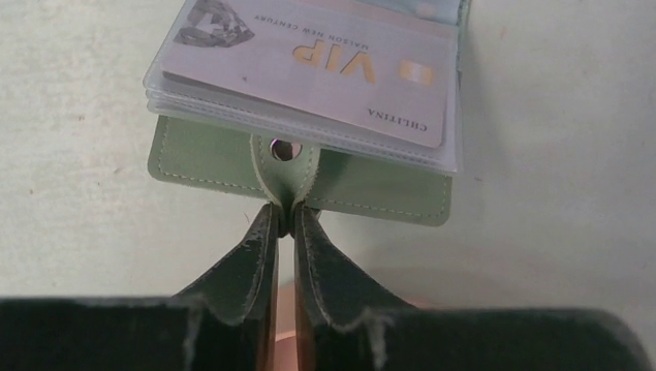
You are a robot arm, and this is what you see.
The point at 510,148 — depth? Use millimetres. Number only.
188
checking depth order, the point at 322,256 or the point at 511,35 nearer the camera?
point at 322,256
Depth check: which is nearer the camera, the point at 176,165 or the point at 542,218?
point at 176,165
